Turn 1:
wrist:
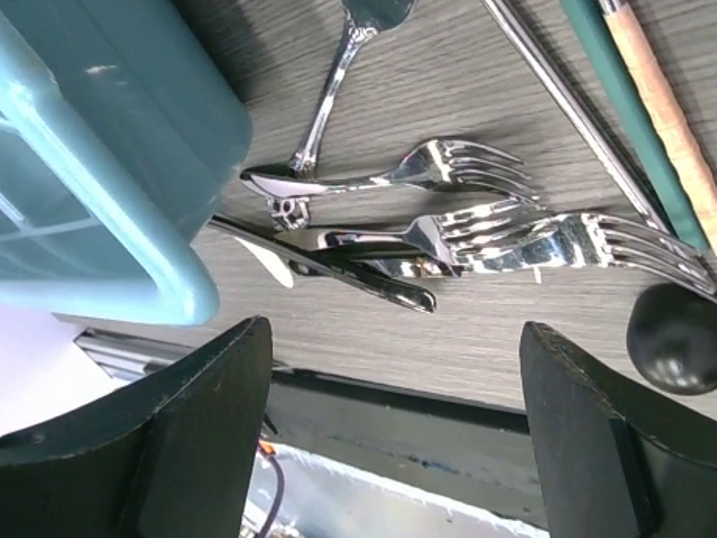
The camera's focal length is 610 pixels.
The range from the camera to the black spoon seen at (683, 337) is 0.188 meters.
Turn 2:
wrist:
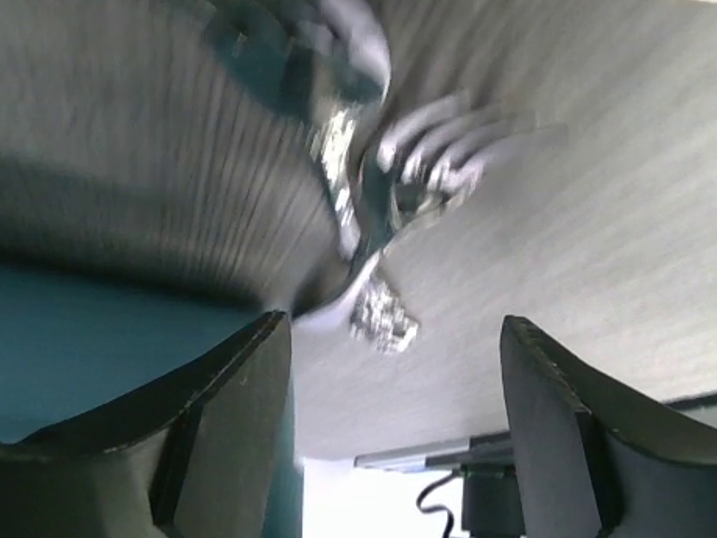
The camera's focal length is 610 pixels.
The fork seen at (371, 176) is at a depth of 0.126 meters.
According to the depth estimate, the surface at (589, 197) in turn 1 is 0.192 meters from the camera.
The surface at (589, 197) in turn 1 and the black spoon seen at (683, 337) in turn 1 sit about 0.054 meters from each other.
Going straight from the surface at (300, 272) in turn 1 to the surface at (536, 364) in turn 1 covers 0.204 meters.
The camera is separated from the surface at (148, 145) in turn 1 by 0.188 meters.
